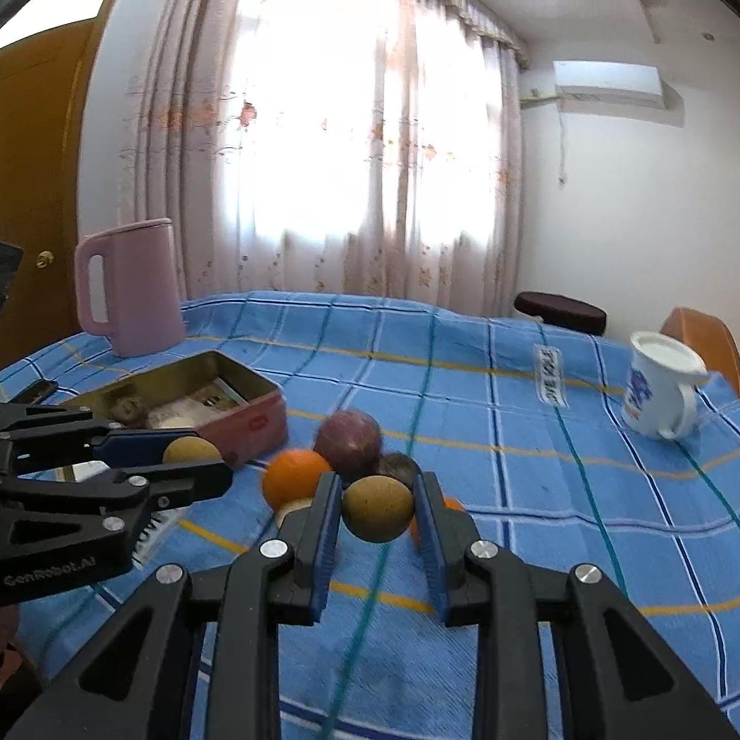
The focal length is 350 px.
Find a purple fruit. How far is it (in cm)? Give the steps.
Position in the image: (349, 440)
Endpoints: (327, 417), (375, 465)
Size in the image = sqrt((375 - 327)^2 + (465 - 417)^2) = 68 px
Actual size: about 4.7 cm
Distance = focal length * actual size / size in the image = 350 * 4.7 / 68 = 24.2 cm
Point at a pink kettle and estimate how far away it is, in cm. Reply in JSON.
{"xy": [144, 322], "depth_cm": 45.4}
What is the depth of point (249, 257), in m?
1.10
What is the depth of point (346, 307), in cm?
49.6
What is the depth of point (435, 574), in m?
0.07
